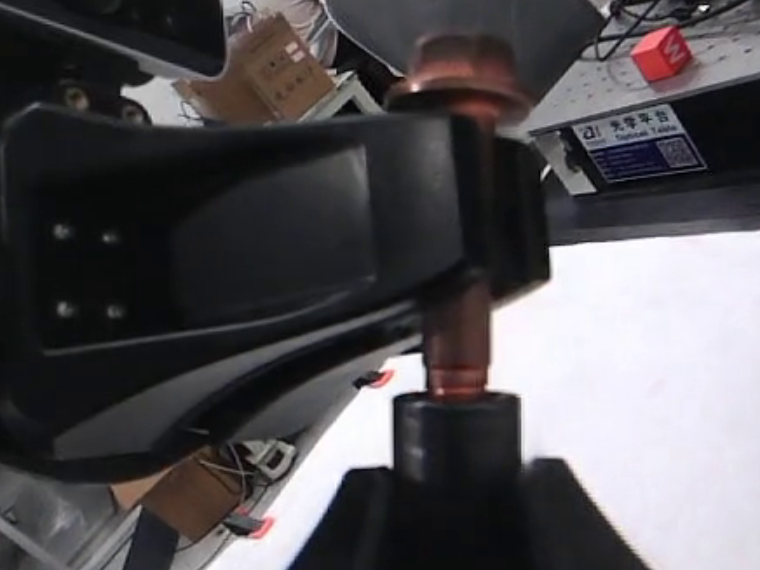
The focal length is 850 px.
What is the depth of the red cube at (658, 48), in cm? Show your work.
Actual size ≈ 3.7 cm
Edges: (651, 33), (672, 75)
Size in the image = √((672 − 651)² + (75 − 33)²) = 47 px
Depth = focal length × actual size ÷ size in the image = 850 × 3.7 ÷ 47 = 66.9 cm
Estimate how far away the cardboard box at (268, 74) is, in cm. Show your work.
Actual size ≈ 29.1 cm
Edges: (215, 119), (305, 45)
Size in the image = √((305 − 215)² + (119 − 45)²) = 117 px
Depth = focal length × actual size ÷ size in the image = 850 × 29.1 ÷ 117 = 211.4 cm
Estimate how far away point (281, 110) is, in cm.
212.3
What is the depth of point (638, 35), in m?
0.768
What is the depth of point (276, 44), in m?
2.114
